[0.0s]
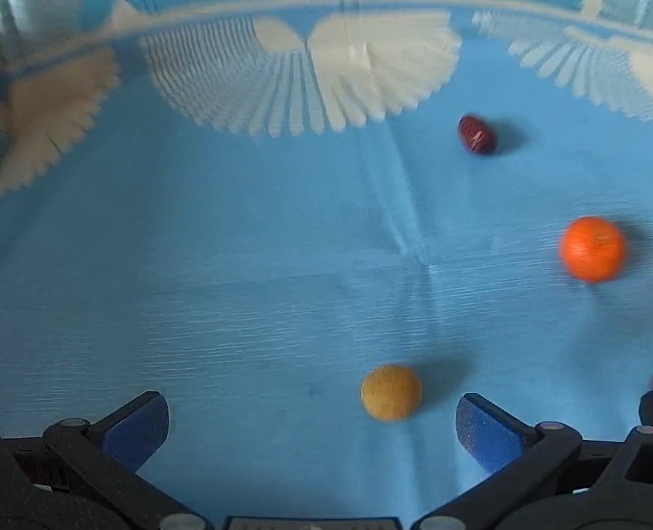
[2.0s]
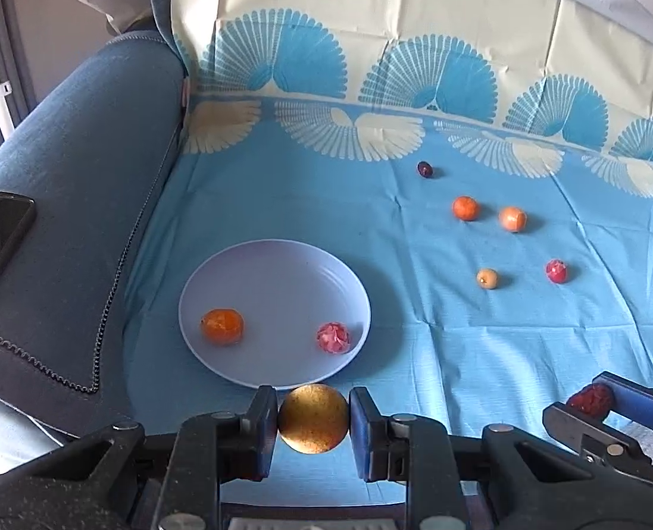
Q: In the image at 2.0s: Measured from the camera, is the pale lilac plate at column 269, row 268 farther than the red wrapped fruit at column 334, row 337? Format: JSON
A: {"estimate": true}
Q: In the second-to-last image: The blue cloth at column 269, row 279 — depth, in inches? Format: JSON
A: {"estimate_in": 9.1}
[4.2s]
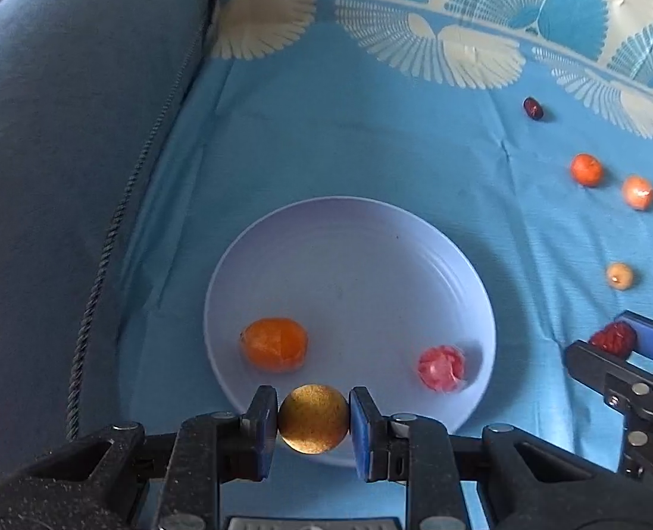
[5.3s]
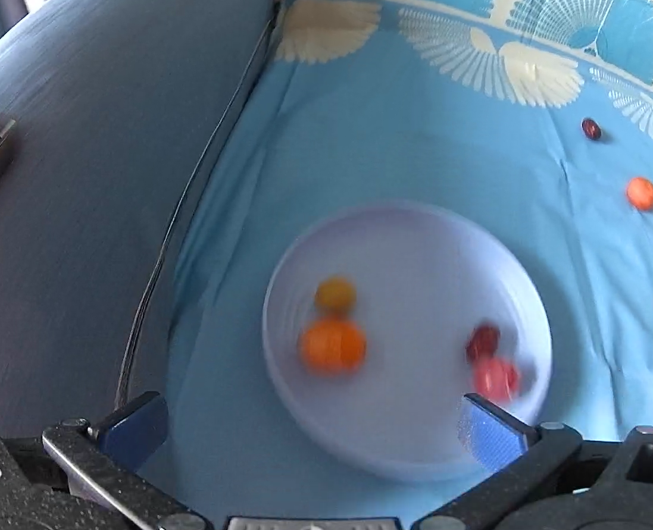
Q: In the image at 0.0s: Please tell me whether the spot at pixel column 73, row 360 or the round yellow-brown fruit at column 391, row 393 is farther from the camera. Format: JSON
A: {"estimate": "spot at pixel column 73, row 360"}
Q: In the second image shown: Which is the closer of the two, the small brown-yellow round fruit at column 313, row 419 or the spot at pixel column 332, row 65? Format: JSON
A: {"estimate": "small brown-yellow round fruit at column 313, row 419"}
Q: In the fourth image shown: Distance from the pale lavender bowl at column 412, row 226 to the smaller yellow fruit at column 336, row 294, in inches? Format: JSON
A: {"estimate_in": 3.4}
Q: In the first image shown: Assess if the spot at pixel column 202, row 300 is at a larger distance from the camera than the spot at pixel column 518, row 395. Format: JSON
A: {"estimate": true}
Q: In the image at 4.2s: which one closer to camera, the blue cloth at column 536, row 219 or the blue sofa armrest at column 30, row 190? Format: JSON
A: {"estimate": "blue sofa armrest"}
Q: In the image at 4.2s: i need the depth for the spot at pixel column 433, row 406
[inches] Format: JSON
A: {"estimate_in": 10.8}
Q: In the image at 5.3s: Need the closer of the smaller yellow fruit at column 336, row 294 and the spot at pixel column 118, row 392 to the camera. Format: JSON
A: {"estimate": "spot at pixel column 118, row 392"}
